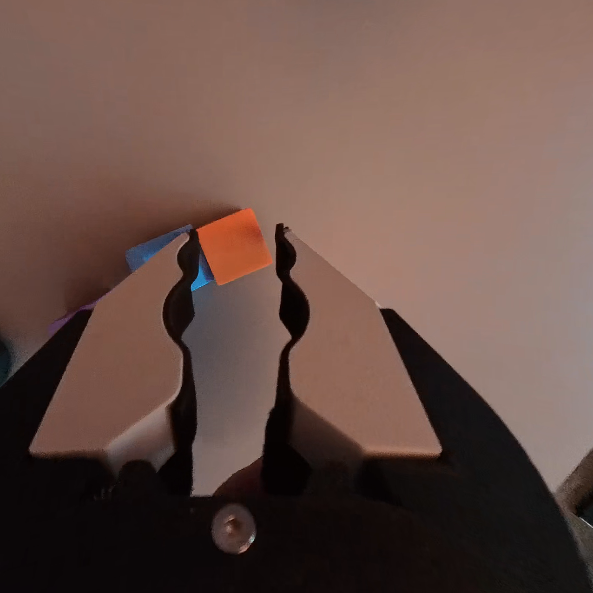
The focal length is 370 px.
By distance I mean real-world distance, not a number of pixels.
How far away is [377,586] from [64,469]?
1.85 inches

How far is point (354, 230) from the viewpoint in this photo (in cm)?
18.8

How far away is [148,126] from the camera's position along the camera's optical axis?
15.5 cm

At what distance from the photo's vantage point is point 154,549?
0.156 ft

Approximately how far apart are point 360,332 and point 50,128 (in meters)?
0.16

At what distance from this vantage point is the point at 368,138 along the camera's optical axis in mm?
180

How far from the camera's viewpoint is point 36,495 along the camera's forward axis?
5.3 cm

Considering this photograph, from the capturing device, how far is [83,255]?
0.16 metres

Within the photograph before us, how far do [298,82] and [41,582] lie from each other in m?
0.18

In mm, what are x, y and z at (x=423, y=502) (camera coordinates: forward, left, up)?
(62, -18, -30)

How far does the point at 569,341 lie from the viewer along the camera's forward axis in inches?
8.98

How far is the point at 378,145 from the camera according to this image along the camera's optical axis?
181 mm

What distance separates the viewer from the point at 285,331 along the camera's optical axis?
0.19 metres

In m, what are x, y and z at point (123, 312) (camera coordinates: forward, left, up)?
(0.086, 0.043, -0.003)

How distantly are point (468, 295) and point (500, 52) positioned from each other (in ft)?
0.38

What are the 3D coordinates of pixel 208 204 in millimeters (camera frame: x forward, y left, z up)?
(169, 43, 44)

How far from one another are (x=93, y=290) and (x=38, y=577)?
0.14 meters
